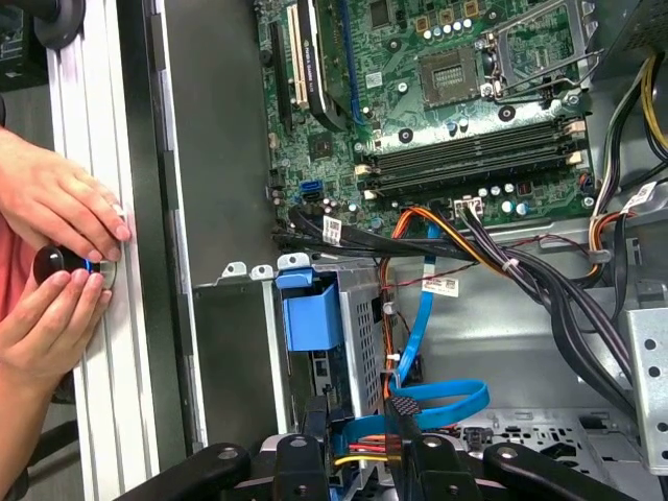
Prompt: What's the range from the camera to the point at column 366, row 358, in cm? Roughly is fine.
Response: 23 centimeters.

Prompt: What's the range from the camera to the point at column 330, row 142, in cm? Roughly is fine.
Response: 35 centimeters.

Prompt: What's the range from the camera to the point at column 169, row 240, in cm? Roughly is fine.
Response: 22 centimeters.

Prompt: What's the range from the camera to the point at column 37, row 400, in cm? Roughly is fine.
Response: 48 centimeters.

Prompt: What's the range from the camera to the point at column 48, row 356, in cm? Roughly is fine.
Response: 42 centimeters.

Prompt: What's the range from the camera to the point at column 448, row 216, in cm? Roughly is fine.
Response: 31 centimeters.

